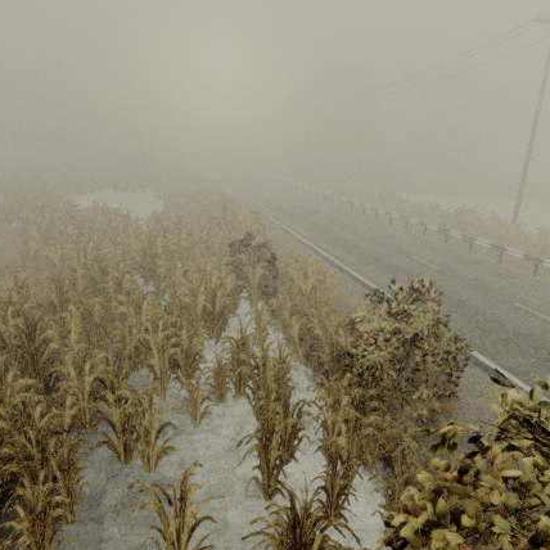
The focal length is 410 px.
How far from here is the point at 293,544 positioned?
4.15 meters

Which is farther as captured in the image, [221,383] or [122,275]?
[122,275]

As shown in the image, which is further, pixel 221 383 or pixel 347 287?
pixel 347 287

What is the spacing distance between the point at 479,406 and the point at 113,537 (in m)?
6.87

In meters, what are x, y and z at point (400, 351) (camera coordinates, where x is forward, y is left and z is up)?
(7.62, -2.41, -1.45)

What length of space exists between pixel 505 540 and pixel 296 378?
269 inches

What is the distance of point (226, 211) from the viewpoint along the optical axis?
70.3 feet

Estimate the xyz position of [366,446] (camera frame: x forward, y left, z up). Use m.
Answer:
(6.36, -1.47, -2.70)

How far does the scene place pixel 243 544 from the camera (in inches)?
230

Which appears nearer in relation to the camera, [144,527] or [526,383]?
[144,527]

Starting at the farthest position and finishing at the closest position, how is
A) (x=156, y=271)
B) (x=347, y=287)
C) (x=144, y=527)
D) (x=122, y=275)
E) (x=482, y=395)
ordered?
1. (x=347, y=287)
2. (x=156, y=271)
3. (x=122, y=275)
4. (x=482, y=395)
5. (x=144, y=527)

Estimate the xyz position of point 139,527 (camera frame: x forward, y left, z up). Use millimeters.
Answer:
(6097, 1898, -3609)

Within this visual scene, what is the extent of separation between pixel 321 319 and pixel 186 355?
311cm

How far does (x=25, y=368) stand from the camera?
898cm

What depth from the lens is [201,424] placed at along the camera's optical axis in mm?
8265

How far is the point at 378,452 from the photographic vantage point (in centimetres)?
701

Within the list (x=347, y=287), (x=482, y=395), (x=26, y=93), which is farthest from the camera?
(x=26, y=93)

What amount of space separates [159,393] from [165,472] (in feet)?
6.43

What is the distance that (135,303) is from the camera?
32.0 feet
